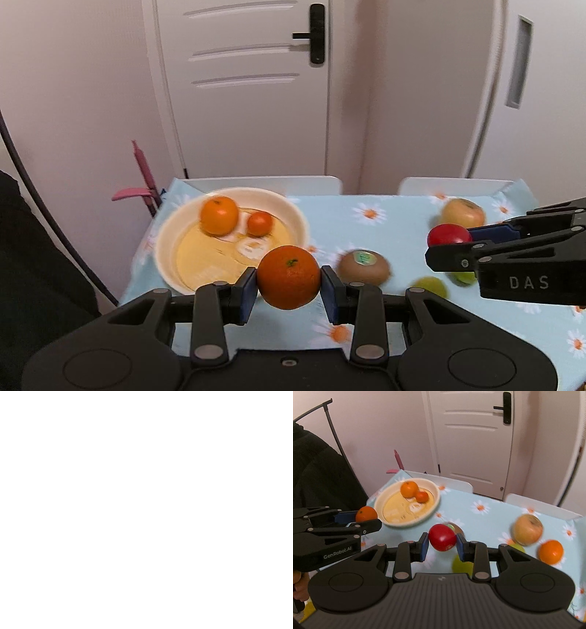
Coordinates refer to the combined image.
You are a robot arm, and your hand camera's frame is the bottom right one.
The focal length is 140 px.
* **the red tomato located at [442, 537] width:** 3 cm
